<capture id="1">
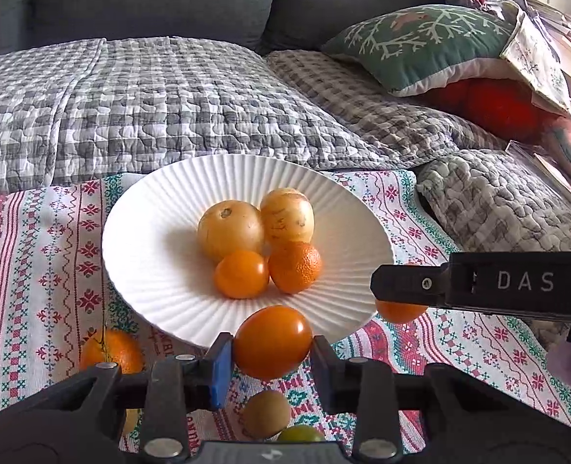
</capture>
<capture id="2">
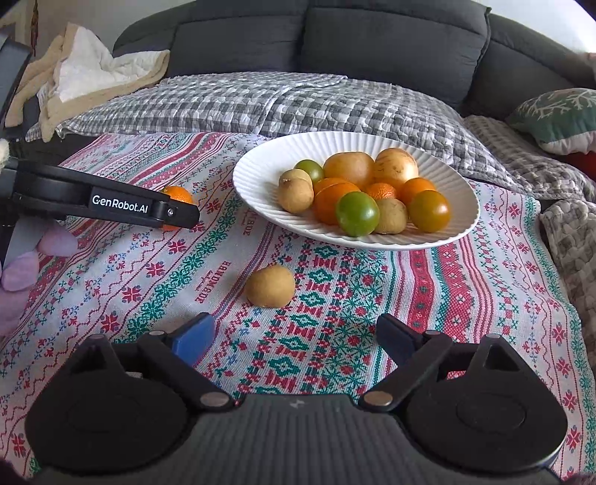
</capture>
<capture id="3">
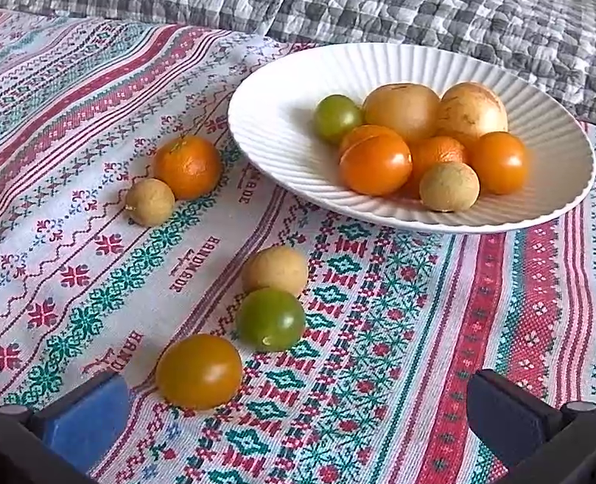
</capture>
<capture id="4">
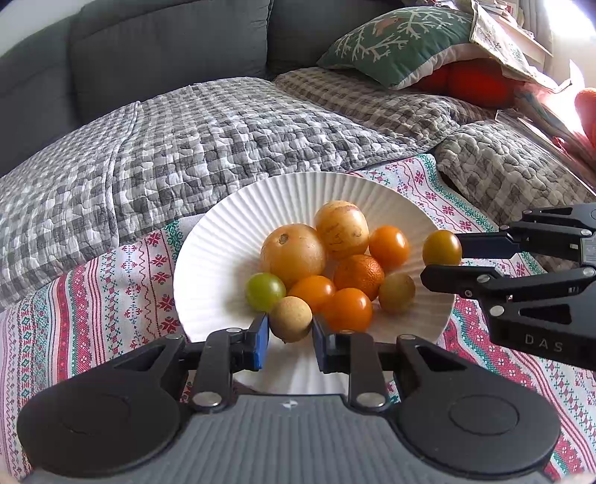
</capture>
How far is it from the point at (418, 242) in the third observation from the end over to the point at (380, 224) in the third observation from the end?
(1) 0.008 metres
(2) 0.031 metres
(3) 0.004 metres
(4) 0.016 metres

(2) 0.031 metres

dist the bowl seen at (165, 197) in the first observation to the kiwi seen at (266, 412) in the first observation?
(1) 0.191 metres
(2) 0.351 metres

(1) 0.191 metres

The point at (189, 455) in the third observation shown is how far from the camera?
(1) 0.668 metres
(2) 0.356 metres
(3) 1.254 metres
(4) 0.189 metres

(4) 0.189 metres

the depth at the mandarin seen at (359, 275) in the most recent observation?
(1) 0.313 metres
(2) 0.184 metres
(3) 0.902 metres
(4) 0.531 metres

(2) 0.184 metres

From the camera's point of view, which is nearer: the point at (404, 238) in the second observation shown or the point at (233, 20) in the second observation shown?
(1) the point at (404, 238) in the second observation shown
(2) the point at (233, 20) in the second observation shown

(1) the point at (404, 238) in the second observation shown

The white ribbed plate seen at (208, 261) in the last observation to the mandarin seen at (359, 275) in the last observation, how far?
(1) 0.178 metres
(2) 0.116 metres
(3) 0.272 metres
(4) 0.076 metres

(2) 0.116 metres

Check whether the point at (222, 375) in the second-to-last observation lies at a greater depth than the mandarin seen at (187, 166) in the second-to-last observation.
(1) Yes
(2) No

(2) No

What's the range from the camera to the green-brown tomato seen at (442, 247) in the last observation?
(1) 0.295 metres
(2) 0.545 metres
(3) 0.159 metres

(3) 0.159 metres

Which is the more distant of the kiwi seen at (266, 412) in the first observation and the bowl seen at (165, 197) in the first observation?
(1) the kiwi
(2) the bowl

(2) the bowl

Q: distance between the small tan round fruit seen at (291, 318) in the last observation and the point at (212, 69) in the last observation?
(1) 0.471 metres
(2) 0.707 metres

(2) 0.707 metres

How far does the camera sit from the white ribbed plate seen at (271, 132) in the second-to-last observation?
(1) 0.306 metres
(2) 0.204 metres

(1) 0.306 metres

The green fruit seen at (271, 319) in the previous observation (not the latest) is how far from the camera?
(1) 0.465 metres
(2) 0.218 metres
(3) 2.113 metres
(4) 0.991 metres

(2) 0.218 metres

